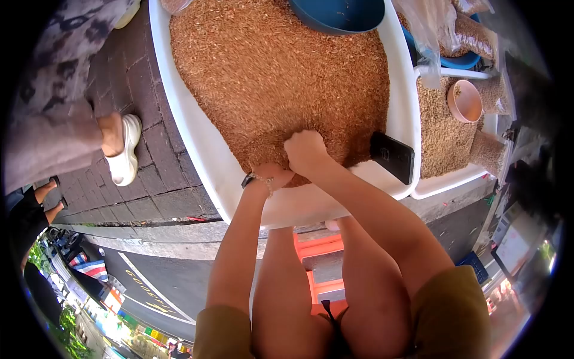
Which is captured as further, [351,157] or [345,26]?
[351,157]

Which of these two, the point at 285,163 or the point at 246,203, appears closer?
the point at 246,203

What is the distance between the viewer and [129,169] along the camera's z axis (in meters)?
0.427

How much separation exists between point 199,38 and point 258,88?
14.0 centimetres

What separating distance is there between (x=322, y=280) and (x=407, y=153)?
3.089 feet

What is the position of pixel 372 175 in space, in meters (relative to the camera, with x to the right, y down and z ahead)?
(0.191, 0.004, 0.379)

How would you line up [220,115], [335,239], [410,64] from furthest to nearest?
[335,239] > [220,115] > [410,64]

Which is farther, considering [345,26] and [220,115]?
[220,115]

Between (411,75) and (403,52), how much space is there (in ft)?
0.132

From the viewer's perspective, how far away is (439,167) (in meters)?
0.374

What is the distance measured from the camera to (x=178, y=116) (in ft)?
0.882

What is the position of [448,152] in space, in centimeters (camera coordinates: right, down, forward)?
(45.8, -6.1, 36.5)

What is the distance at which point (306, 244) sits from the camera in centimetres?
70.2

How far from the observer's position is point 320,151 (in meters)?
0.320

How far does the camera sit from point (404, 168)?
299 millimetres

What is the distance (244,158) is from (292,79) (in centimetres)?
21.7

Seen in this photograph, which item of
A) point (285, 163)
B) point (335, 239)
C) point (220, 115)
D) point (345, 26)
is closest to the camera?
point (345, 26)

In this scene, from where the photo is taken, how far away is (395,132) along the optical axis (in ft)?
1.067

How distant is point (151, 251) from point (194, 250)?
45.5cm

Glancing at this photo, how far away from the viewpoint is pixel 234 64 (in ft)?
0.841

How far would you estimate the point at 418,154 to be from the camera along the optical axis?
273 mm

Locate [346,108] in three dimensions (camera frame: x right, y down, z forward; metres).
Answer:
(0.125, -0.136, 0.353)

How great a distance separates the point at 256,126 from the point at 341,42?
0.240 metres
